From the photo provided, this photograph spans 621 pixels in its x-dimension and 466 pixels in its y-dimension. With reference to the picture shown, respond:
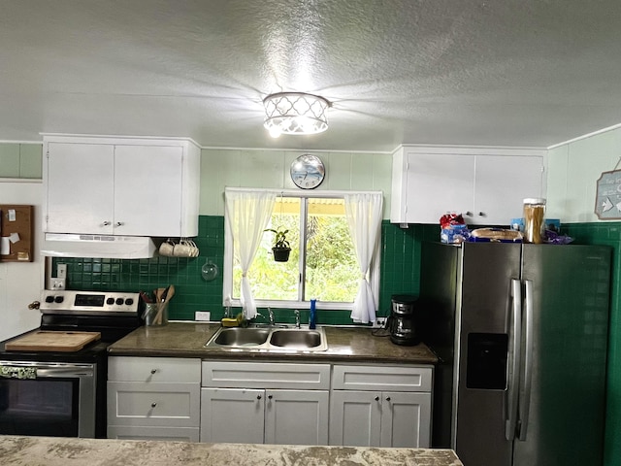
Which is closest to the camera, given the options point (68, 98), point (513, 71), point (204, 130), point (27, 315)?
point (513, 71)

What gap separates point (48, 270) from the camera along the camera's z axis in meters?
2.91

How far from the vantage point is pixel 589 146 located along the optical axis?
2287mm

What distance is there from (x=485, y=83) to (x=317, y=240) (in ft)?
5.89

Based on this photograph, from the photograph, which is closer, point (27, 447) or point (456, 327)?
point (27, 447)

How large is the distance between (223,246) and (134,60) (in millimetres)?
1812

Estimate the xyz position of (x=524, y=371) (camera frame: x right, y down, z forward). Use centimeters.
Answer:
(115, 75, 205)

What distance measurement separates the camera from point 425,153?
8.71ft

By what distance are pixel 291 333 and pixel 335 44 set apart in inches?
86.1

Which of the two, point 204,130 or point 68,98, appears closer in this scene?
point 68,98

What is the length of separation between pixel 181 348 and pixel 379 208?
1732 mm

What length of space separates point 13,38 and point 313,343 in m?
2.39

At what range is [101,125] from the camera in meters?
2.35

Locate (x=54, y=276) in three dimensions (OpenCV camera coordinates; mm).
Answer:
(-1962, 331, 2920)

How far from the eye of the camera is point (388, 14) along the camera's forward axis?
1.05 meters

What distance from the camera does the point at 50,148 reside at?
2.59 m

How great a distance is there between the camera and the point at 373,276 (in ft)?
9.94

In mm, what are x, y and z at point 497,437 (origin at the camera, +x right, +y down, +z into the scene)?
(1028, 1124, 2094)

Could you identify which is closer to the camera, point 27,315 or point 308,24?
point 308,24

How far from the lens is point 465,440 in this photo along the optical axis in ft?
6.91

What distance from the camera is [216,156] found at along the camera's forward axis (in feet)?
9.84

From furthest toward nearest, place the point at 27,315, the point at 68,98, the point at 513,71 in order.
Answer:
1. the point at 27,315
2. the point at 68,98
3. the point at 513,71

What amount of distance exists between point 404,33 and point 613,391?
2.24m
